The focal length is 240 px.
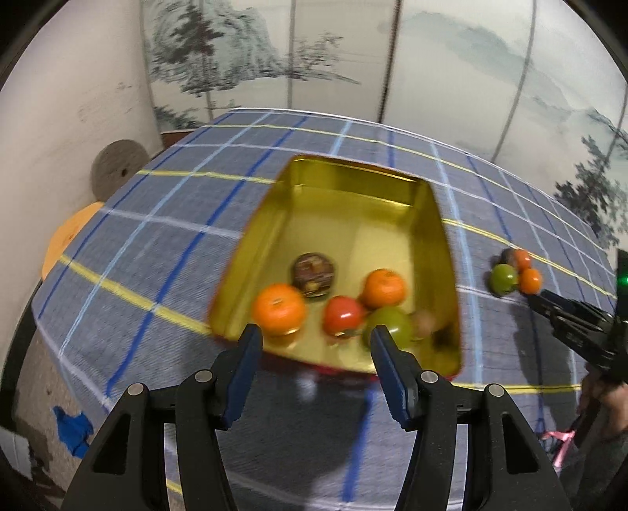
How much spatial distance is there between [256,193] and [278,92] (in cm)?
99.8

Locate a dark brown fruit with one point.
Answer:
[314, 271]

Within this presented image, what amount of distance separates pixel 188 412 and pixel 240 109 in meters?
0.723

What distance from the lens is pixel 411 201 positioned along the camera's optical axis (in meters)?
0.294

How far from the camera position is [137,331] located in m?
0.177

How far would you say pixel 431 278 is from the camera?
22.8 centimetres

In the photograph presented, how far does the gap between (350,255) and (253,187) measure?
0.553ft

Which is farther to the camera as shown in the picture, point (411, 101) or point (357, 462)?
point (411, 101)

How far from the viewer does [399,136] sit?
48.1 cm

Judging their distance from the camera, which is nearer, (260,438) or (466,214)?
(260,438)

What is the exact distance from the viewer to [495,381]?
16.3 centimetres

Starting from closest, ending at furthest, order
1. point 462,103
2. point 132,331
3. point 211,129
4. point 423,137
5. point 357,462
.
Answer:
1. point 357,462
2. point 132,331
3. point 211,129
4. point 423,137
5. point 462,103

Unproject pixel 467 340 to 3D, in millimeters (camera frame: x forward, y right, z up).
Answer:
(191, 148, -71)

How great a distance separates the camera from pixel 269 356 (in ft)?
0.454

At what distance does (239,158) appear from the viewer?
366 mm

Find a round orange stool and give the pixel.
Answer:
(66, 236)

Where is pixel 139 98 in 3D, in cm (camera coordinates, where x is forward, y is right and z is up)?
(96.9, -115.0, 109.6)

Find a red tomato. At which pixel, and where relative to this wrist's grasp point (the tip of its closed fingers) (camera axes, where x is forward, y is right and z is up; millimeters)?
[342, 315], offset (45, 21, -2)

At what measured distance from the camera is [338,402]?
15.9 centimetres

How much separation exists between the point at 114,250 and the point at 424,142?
63.8 cm

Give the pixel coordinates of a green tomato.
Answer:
(389,324)
